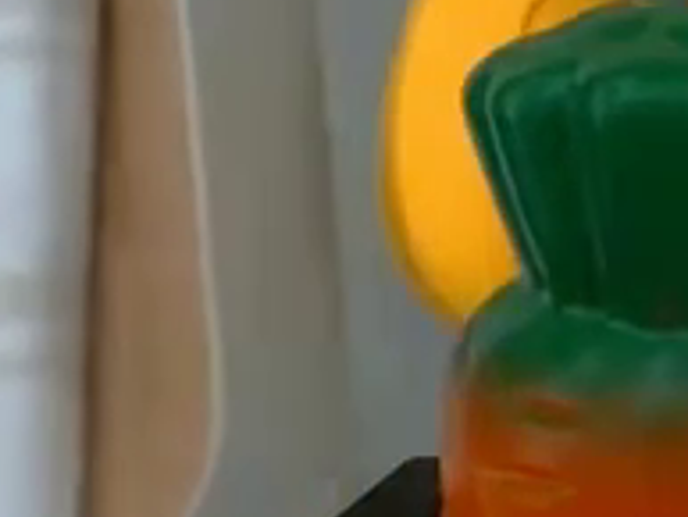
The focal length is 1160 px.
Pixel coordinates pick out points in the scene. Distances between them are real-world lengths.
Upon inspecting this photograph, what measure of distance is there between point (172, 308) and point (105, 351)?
20 millimetres

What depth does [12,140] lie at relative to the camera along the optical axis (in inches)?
9.96

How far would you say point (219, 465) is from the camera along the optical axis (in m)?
0.203

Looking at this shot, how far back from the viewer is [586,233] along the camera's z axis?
7.7 centimetres

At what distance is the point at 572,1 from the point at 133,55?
107mm

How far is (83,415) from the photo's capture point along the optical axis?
0.272 meters

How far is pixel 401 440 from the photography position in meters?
0.248

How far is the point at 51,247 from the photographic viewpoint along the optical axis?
25.8cm

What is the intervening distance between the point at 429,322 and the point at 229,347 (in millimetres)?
52

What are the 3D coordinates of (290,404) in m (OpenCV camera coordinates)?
(-0.010, 0.029, 0.228)

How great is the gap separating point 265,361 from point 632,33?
15.4cm

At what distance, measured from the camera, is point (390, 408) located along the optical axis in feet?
0.817

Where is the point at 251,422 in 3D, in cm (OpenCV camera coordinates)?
(-1.6, 3.0, 21.4)

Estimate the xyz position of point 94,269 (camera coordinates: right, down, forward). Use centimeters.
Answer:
(-5.5, 0.3, 27.5)

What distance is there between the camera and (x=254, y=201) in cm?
23.0

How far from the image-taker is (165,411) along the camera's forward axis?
270 mm
